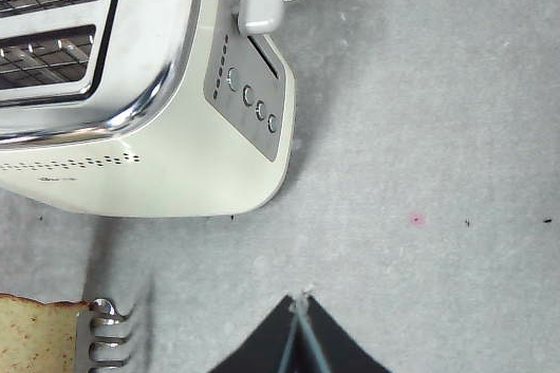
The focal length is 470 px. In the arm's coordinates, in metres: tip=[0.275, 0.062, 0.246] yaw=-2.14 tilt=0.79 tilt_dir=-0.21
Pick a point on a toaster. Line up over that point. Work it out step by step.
Toaster: pixel (162, 119)
Where the gripper would land: (411, 357)
Error right in the image ≈ -0.100 m
Error up in the image ≈ 0.110 m
Image right, in the arm's axes = (cos(yaw), sin(yaw)) = (cos(-2.14), sin(-2.14)) = (-0.539, -0.842)
Image up, in the arm's axes = (-sin(yaw), cos(yaw)) = (0.842, -0.539)
Move = error right × image right + error up × image up = -0.100 × (-0.539, -0.842) + 0.110 × (0.842, -0.539) = (0.147, 0.025) m
New position = tip + move = (0.275, 0.062) + (0.147, 0.025) = (0.422, 0.087) m
Length of the move = √(0.147² + 0.025²) = 0.149 m
Already lined up (within 0.02 m)? 0.149 ≥ 0.02, so no
